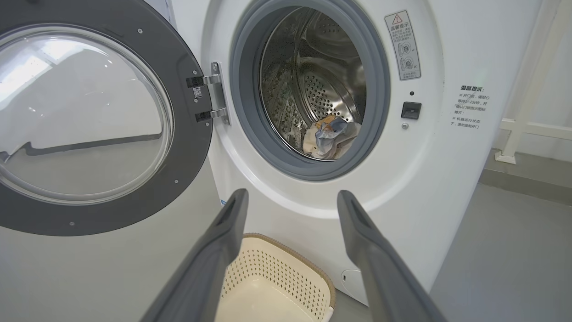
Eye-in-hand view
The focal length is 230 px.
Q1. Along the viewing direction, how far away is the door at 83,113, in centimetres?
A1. 34.7 centimetres

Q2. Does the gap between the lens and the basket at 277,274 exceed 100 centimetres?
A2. Nope

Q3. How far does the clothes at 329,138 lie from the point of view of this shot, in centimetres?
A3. 51.9 centimetres

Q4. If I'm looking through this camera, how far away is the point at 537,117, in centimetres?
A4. 77.3 centimetres

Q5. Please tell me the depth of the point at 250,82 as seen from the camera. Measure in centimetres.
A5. 48.3 centimetres

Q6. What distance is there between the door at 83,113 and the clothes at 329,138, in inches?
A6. 18.1 inches

